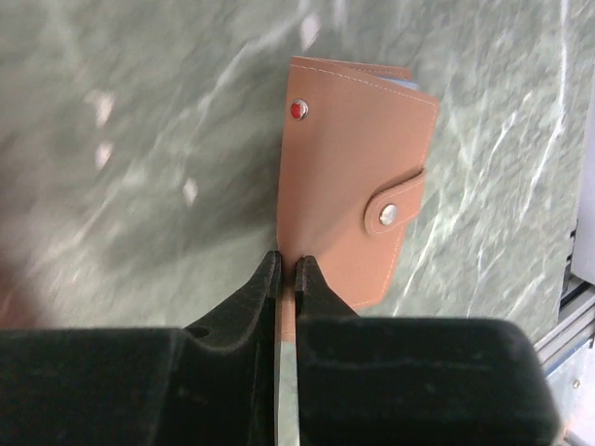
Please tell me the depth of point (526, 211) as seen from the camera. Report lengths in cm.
26.0 centimeters

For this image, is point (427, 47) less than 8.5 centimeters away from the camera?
no

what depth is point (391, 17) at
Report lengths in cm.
15.6 centimeters

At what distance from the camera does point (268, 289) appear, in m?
0.109 meters

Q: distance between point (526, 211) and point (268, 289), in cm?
22.8 centimeters

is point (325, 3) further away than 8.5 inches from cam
no

